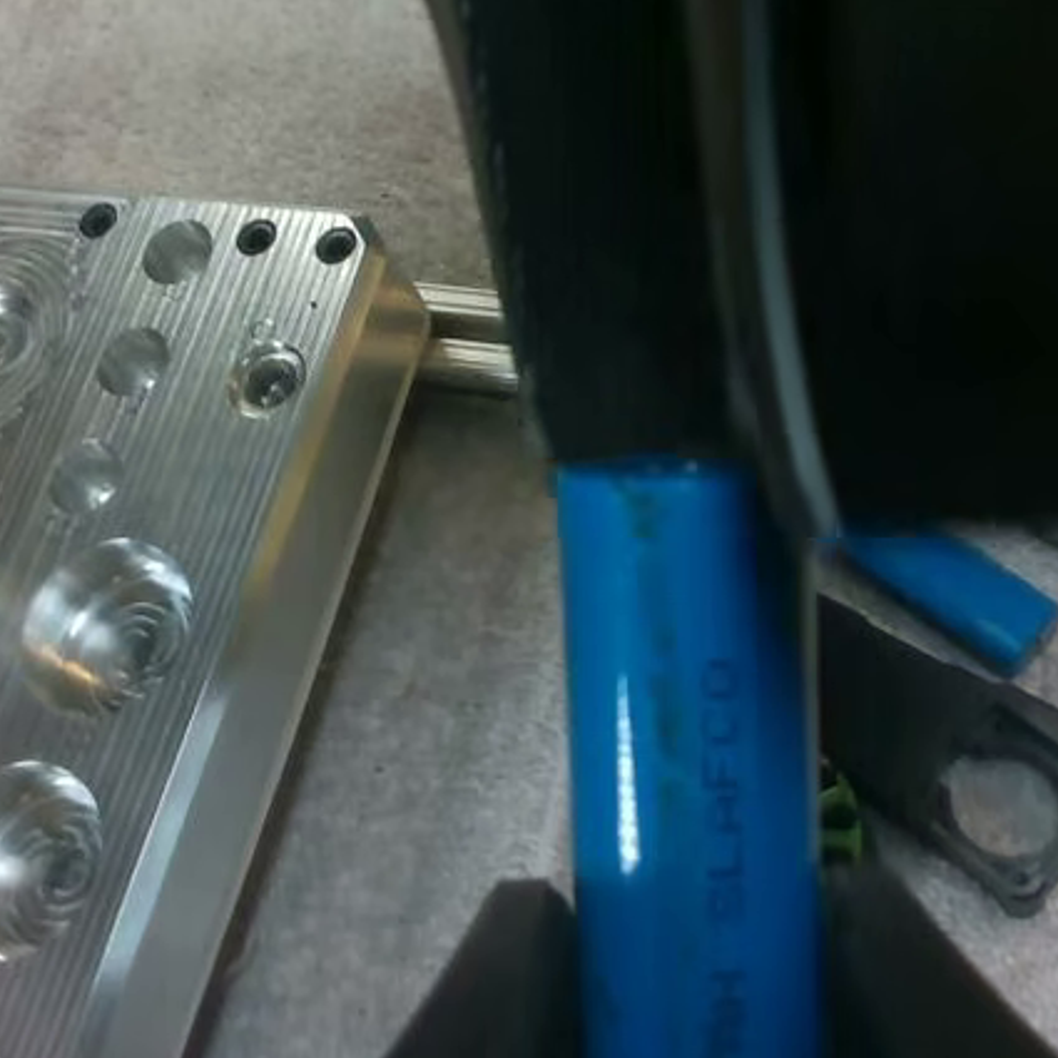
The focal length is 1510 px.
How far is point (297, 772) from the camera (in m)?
0.359
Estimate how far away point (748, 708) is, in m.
0.079
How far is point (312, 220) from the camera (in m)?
0.352
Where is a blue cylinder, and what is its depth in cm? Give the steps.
Pixel: (693, 735)
Opposite edges: (573, 785), (814, 774)
Span in pixels = √((814 - 573)² + (785 - 774)²) = 241 px
True span ≈ 1.3 cm
Distance from the camera = focal length × true span / span in pixels = 1510 × 1.3 / 241 = 8.1 cm
